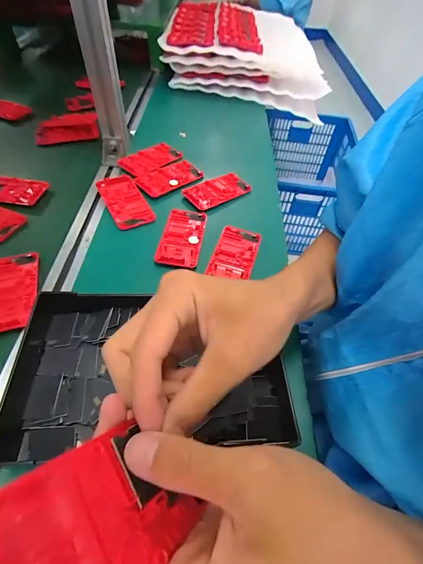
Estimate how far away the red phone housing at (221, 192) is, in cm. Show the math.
Edges: (189, 202), (243, 180)
Physical size ≈ 10.5 cm
Apparent size = √((243 - 189)² + (202 - 180)²) = 58 px
Focal length ≈ 290 px
Depth = focal length × physical size / apparent size = 290 × 10.5 / 58 = 52.5 cm
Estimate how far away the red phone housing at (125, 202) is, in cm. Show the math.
Edges: (110, 177), (138, 226)
Physical size ≈ 9.5 cm
Apparent size = √((138 - 110)² + (226 - 177)²) = 56 px
Depth = focal length × physical size / apparent size = 290 × 9.5 / 56 = 49.2 cm
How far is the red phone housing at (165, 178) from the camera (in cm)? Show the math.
Edges: (141, 190), (197, 167)
Physical size ≈ 11.0 cm
Apparent size = √((197 - 141)² + (190 - 167)²) = 61 px
Depth = focal length × physical size / apparent size = 290 × 11.0 / 61 = 52.3 cm
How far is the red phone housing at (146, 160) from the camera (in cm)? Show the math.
Edges: (124, 170), (175, 149)
Physical size ≈ 10.7 cm
Apparent size = √((175 - 124)² + (170 - 149)²) = 55 px
Depth = focal length × physical size / apparent size = 290 × 10.7 / 55 = 56.4 cm
